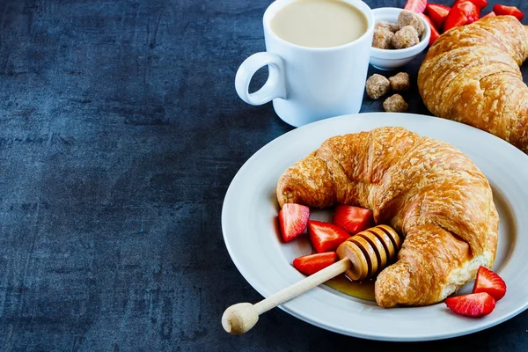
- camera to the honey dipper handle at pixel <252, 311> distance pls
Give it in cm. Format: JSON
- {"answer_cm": 65.2}
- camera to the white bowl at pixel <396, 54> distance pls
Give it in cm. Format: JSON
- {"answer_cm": 89.3}
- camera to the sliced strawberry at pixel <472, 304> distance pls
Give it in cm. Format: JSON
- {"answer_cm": 65.7}
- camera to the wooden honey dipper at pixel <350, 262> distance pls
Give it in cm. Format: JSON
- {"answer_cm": 69.9}
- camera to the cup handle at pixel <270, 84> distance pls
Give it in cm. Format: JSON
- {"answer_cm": 82.4}
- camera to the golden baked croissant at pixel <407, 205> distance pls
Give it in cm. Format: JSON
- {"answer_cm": 72.3}
